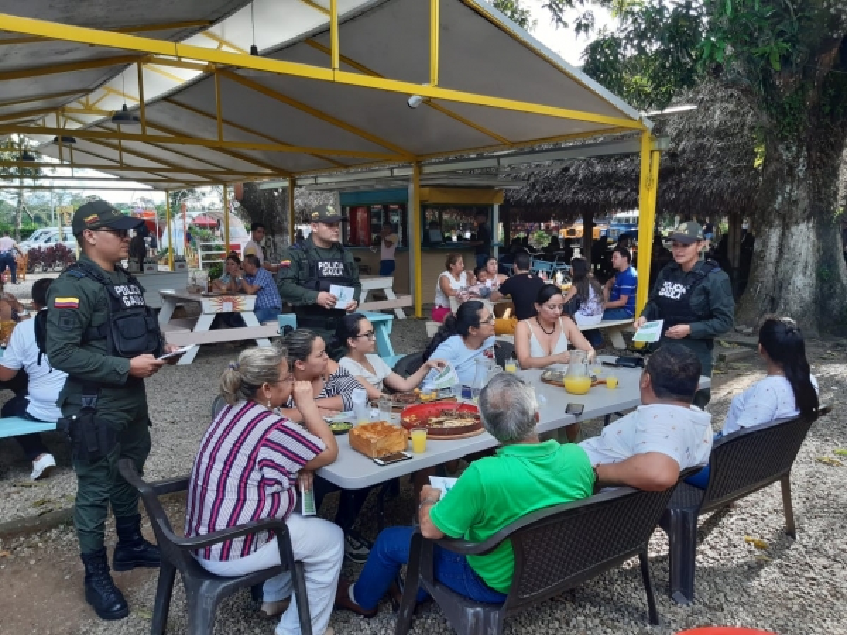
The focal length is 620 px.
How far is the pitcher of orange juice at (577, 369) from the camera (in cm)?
334.0
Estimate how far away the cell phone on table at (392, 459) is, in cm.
243.4
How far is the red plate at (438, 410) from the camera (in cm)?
299.8
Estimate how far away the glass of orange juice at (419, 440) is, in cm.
249.2
